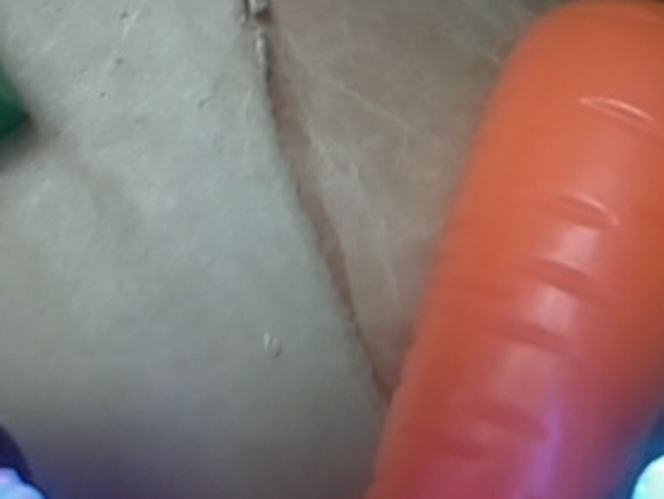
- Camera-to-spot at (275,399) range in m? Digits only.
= 0.095
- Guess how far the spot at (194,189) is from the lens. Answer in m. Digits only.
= 0.094
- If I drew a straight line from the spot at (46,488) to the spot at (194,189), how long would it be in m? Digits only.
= 0.038
